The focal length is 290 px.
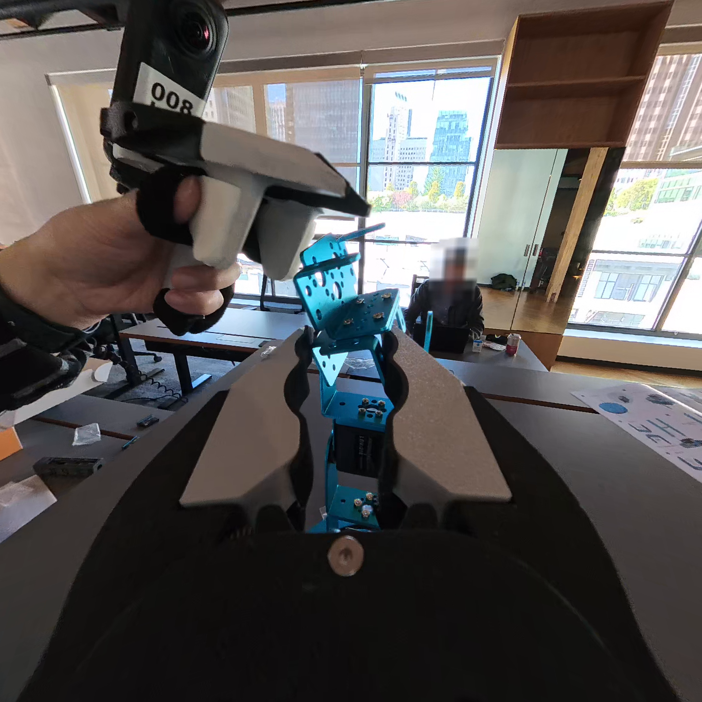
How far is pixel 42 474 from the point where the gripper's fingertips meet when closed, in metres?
1.168

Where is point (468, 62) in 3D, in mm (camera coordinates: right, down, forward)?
(1034, -2536, 2591)

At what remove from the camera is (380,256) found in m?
3.612

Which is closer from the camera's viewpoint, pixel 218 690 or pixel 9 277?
pixel 218 690

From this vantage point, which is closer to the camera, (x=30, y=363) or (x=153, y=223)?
(x=153, y=223)

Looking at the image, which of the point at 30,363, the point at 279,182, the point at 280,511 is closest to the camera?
the point at 280,511

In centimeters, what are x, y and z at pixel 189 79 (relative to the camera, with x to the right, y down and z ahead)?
(-9.9, -16.7, 18.1)

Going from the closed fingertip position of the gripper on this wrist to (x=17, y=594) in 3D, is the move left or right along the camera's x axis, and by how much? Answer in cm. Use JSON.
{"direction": "left", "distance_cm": 31.8}

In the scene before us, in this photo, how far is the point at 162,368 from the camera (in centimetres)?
288.1

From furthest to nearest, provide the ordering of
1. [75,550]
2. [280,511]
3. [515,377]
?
[515,377]
[75,550]
[280,511]

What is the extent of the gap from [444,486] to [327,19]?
3894 millimetres

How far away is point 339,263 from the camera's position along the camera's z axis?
12.0cm

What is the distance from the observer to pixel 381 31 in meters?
2.555

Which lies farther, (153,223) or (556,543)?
(153,223)

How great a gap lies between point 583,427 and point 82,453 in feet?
4.376

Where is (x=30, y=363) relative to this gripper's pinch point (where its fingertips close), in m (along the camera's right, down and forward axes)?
(-0.207, 0.022, 0.039)

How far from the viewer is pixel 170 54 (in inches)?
6.60

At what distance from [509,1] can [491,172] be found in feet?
4.084

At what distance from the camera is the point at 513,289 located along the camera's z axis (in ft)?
9.330

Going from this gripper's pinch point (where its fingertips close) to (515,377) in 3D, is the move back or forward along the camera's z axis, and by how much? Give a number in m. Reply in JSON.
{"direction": "forward", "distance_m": 0.563}

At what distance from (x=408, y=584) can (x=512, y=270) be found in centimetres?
322.2

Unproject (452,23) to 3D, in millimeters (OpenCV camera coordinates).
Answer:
(839, -2714, 2444)

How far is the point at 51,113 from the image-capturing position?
3.510 meters

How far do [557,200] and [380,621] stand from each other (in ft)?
10.782

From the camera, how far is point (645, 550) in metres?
0.338

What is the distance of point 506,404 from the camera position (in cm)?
60.9

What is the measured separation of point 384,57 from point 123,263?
11.795 feet
